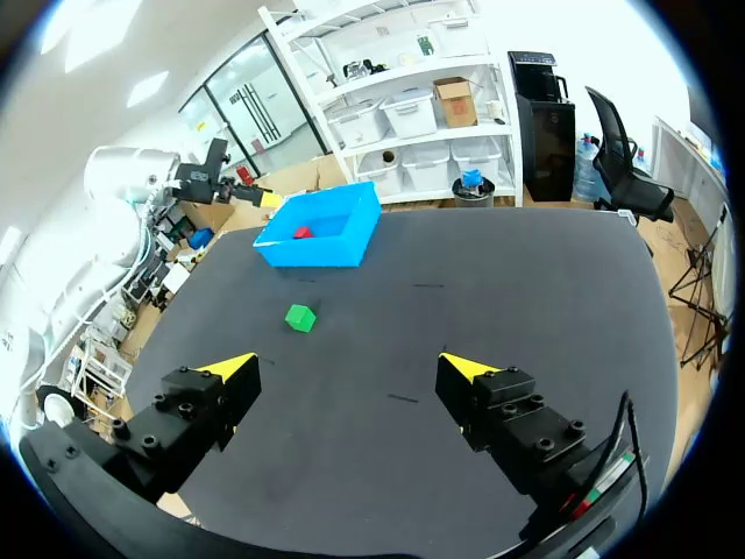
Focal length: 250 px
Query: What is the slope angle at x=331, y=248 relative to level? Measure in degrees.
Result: 89
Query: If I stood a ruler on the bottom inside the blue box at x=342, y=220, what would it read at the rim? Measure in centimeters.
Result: 6.9
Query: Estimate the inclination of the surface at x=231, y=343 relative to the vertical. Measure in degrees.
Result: 90
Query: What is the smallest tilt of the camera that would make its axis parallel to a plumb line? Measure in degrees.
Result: 45
